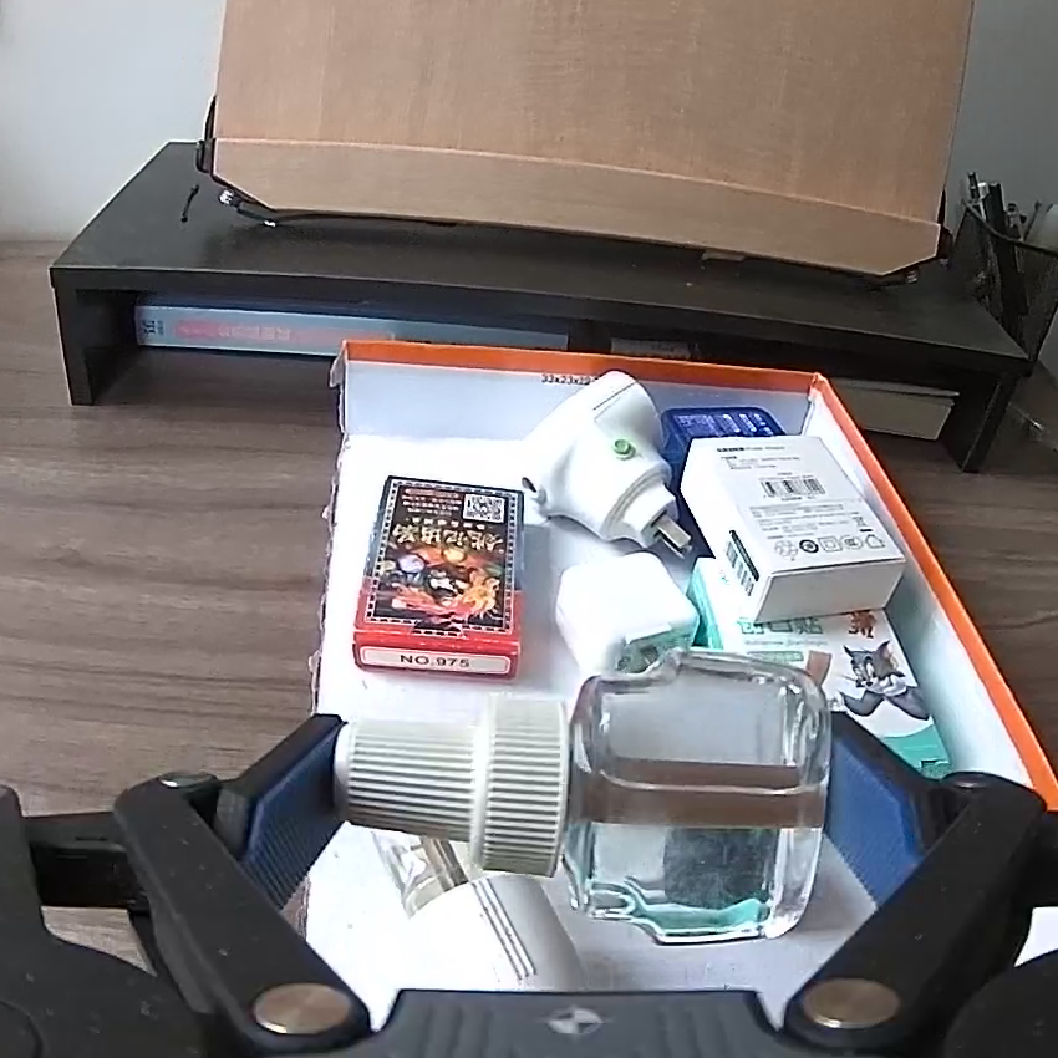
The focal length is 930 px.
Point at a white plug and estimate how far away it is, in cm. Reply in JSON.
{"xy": [595, 469], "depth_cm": 36.6}
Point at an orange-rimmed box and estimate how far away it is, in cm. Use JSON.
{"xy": [443, 413], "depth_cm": 42.1}
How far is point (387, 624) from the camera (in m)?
0.312
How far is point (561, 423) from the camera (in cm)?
37.3
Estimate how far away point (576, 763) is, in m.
0.126
